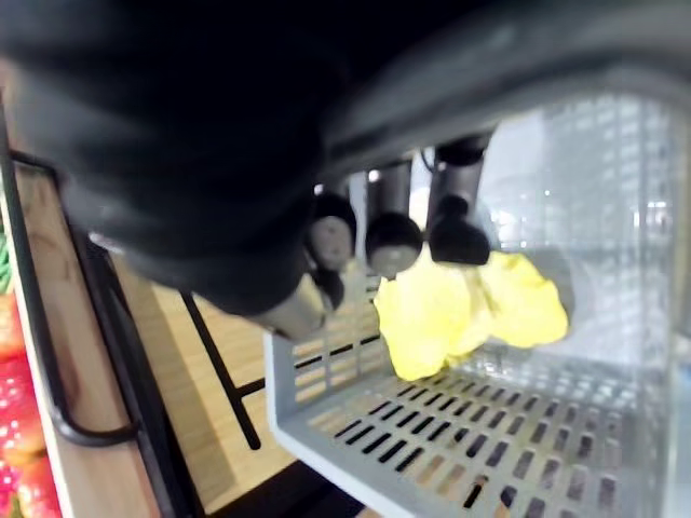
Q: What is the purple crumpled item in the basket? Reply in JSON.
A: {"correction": "The crumpled item in the basket is yellow, not purple."}
Q: Relative to the camera, is pixel column 324, row 407 nearer than pixel column 607, row 172?
A: no
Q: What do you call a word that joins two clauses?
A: A conjunction
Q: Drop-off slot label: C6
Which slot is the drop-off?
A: The drop-off slot is C6.
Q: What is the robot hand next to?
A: The robot hand is next to a plastic basket with slotted holes.
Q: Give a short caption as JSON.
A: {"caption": "A black robot hand reaching over a plastic basket"}
